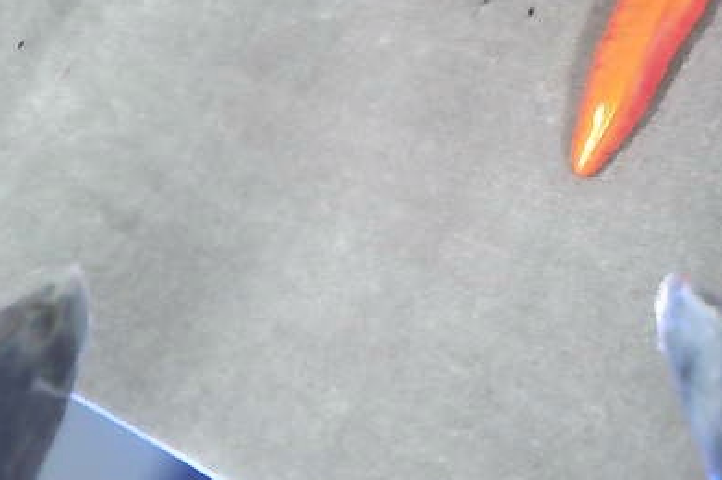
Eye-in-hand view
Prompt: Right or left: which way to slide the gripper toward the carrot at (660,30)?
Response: Right

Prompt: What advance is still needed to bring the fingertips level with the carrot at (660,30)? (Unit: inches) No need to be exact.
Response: 9 inches

